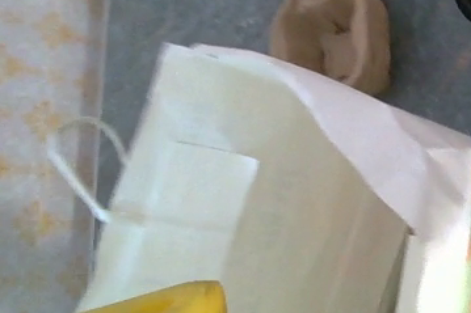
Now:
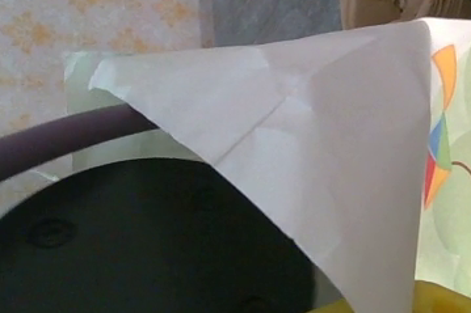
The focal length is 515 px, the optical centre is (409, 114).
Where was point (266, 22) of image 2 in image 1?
hidden
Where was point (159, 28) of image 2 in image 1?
[38, 48]
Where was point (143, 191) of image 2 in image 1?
moved
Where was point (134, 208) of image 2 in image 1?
moved
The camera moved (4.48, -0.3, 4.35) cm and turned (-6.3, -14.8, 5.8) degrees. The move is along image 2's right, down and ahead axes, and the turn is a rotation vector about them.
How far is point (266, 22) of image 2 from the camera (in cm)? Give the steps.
In image 1: hidden, so can't triangulate
Estimated depth ≈ 64.7 cm
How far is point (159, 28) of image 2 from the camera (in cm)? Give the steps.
In image 1: (38, 48)
Lens distortion: too large to triangulate
Estimated depth ≈ 79.6 cm
